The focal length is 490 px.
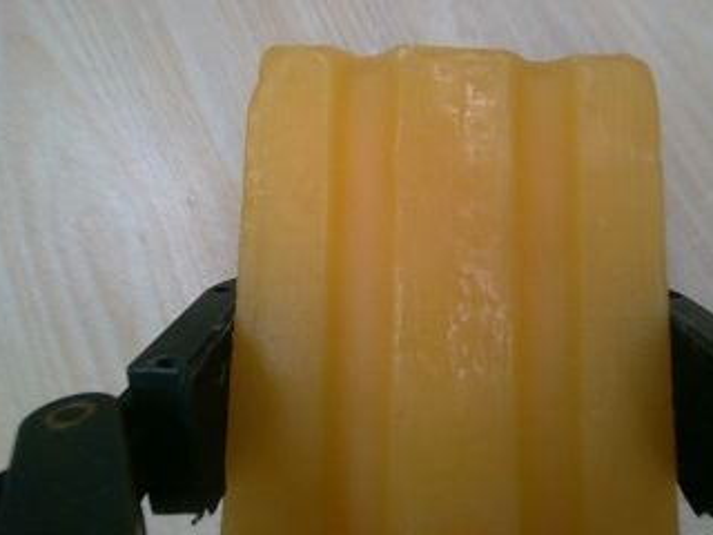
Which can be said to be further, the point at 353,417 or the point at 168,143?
the point at 168,143

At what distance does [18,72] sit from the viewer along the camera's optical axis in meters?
0.132

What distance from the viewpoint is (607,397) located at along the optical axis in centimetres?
6.5

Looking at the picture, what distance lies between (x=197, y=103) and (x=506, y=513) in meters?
0.116

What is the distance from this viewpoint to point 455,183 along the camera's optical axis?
0.067m

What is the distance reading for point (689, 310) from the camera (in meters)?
0.070

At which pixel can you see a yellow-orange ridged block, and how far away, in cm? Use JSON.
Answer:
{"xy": [453, 290], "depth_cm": 6.6}

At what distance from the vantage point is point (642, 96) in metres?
0.068

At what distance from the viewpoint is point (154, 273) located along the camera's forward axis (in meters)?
0.122

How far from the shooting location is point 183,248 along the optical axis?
123mm

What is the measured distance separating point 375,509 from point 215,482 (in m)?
0.023

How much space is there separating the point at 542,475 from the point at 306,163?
0.055 m

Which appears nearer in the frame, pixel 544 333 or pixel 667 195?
pixel 544 333

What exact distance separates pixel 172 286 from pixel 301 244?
0.063m

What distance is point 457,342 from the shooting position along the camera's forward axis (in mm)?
66

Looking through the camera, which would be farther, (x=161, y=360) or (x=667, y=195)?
(x=667, y=195)

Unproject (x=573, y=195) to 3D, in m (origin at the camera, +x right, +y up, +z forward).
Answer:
(0.031, 0.010, 0.067)

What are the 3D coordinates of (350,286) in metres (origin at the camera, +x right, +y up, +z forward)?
(-0.001, -0.003, 0.070)
